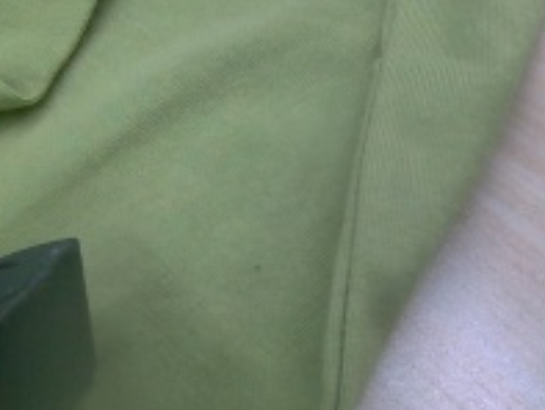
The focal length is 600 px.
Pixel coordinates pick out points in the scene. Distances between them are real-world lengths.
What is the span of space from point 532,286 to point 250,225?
0.050 metres

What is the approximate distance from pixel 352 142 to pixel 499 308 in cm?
4.1

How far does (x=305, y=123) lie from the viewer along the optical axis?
11.8 cm

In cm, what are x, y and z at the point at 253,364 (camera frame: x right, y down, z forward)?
(-0.3, 2.5, 9.6)

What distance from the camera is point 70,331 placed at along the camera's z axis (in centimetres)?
8.0

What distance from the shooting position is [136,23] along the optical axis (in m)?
0.134

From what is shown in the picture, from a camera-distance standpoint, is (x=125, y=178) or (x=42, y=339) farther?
(x=125, y=178)

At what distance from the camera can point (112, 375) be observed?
97 mm

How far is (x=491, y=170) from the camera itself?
0.361ft

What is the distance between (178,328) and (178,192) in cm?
2.6

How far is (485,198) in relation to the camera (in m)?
0.107

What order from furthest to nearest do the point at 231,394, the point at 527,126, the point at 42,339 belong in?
the point at 527,126 > the point at 231,394 > the point at 42,339

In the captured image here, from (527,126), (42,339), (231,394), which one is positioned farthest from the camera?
(527,126)

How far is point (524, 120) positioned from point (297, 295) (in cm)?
5.7

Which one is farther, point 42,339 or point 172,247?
point 172,247

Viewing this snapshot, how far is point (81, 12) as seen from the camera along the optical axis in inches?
5.23

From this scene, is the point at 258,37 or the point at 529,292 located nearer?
the point at 529,292

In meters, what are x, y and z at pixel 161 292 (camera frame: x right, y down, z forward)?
(-0.018, 0.015, 0.103)

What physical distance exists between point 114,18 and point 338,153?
60mm

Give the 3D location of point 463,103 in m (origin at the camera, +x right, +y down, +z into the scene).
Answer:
(0.031, -0.016, 0.094)

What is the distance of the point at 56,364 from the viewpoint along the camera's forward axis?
3.00 inches

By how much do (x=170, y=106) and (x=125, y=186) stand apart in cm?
1.9

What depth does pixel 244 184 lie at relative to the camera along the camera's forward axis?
0.368ft
